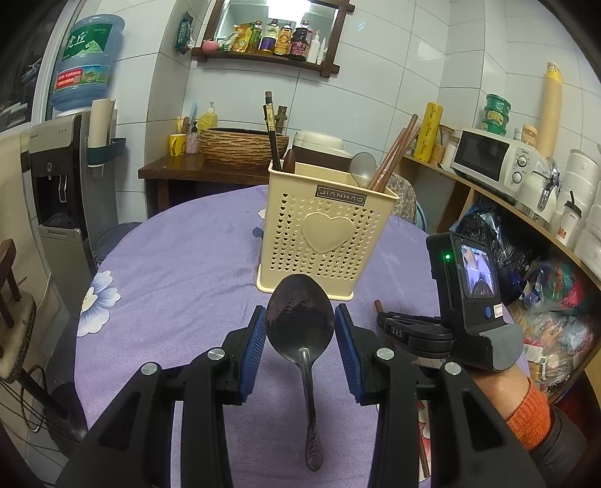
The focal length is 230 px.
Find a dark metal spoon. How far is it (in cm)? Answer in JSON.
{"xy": [300, 319], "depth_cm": 10.8}
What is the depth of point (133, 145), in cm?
66.1
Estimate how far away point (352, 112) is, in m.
1.085
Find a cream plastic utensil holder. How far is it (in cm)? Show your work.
Pixel: (327, 233)
Opposite edges: (264, 225), (379, 238)
Size in pixels = sqrt((379 - 264)^2 + (238 - 225)^2) = 116 px
True size ≈ 12.9 cm
Depth = focal length * true size / size in pixels = 230 * 12.9 / 116 = 25.6 cm
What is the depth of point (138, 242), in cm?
30.6
